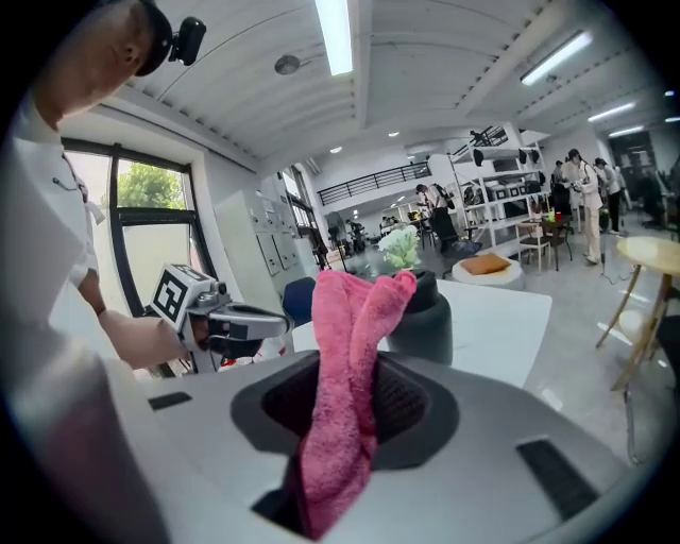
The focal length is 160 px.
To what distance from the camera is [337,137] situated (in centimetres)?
212.7

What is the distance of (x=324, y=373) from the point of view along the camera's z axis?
0.085 m

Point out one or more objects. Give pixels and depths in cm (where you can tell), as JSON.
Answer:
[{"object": "kettle", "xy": [425, 316], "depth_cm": 23.7}, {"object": "cloth", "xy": [345, 393]}]

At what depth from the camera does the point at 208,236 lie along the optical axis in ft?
4.653

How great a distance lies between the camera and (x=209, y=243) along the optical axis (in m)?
1.436

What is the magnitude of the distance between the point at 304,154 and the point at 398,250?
2.598 m

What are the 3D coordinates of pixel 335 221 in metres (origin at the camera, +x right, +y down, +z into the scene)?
(-0.248, -1.074, 3.443)

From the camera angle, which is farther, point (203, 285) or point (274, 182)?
point (274, 182)

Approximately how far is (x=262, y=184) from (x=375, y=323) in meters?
3.299

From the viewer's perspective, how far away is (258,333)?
7.29 inches

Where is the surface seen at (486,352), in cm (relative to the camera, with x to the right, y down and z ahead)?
(31.1, 18.3, 26.7)

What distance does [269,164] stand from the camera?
7.666 ft

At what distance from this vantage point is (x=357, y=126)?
6.722 ft

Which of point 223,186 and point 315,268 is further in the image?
point 315,268

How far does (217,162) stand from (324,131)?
166.2cm

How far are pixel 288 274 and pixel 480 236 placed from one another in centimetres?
299.1

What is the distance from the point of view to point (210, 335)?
168 mm

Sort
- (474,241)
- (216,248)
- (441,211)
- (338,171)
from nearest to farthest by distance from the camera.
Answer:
(216,248), (474,241), (441,211), (338,171)
